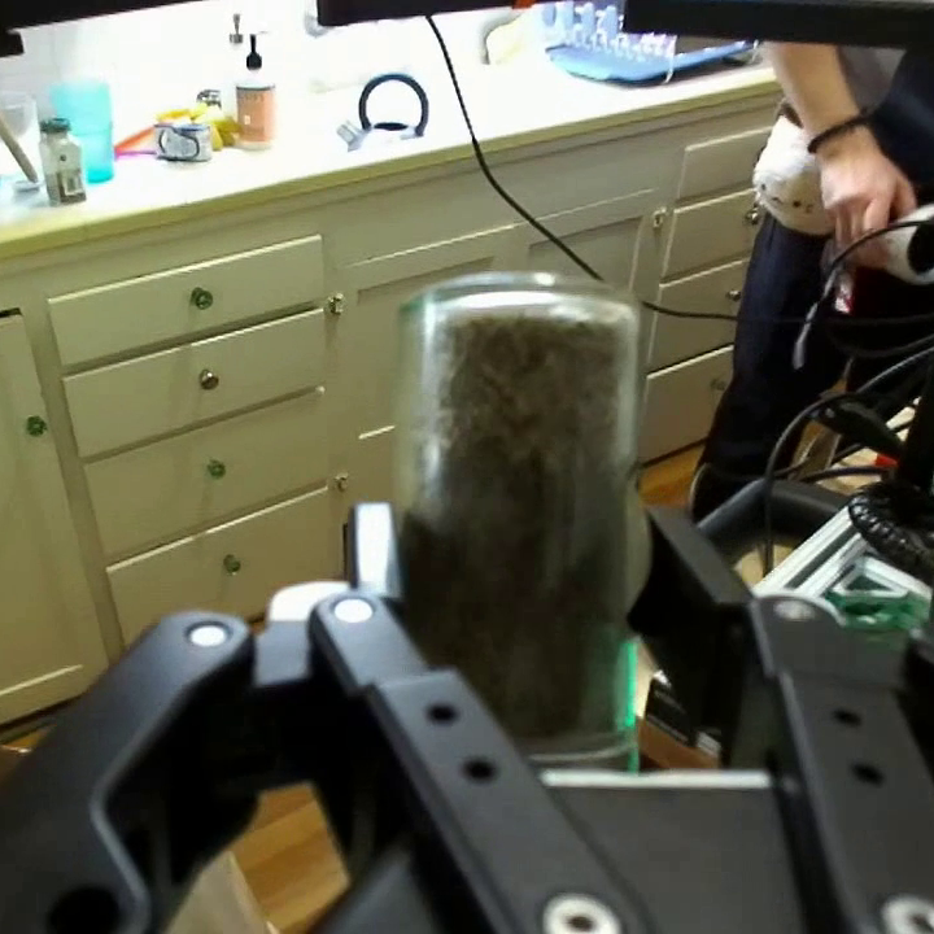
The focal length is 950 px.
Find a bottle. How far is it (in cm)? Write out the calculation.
Pixel: (522, 440)
Edges: (393, 517), (644, 517)
Apparent size = 644 - 393 = 251 px
Actual size: about 4.3 cm
Depth = focal length * actual size / apparent size = 950 * 4.3 / 251 = 16.3 cm
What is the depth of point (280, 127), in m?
1.677
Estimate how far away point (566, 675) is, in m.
0.158
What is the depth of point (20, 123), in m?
1.556
